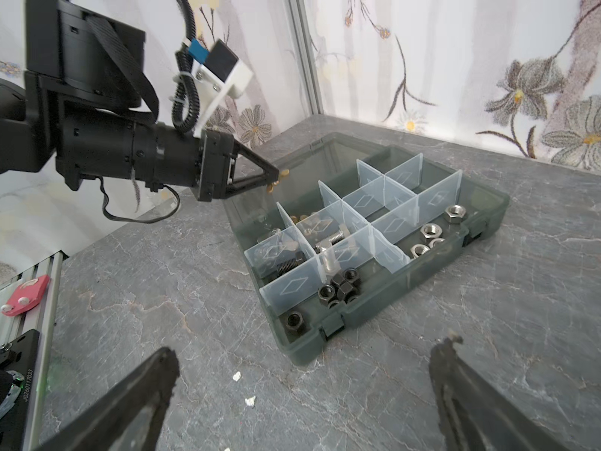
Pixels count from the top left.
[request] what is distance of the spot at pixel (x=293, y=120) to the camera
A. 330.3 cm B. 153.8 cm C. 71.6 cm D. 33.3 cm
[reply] C.
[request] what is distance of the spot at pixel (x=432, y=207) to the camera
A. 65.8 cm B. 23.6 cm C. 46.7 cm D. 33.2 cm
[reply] D.
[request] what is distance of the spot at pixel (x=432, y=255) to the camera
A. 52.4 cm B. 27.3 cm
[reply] B.
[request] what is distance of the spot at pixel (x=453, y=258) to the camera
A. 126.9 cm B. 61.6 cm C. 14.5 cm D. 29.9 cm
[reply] D.
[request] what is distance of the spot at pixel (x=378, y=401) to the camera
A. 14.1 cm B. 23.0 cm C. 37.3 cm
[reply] B.
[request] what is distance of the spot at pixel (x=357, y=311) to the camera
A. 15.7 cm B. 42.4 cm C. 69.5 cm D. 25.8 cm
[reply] D.
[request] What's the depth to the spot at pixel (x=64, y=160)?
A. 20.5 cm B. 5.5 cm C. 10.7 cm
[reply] A.
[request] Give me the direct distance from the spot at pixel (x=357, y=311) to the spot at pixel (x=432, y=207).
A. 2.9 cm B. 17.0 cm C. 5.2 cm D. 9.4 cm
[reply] B.
